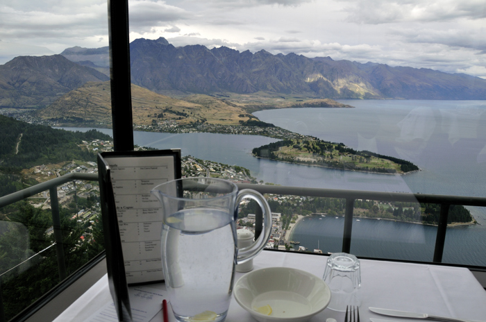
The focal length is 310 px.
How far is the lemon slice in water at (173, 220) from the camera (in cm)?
57.8
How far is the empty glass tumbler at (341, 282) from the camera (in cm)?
75.6
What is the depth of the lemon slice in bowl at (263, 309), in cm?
66.0
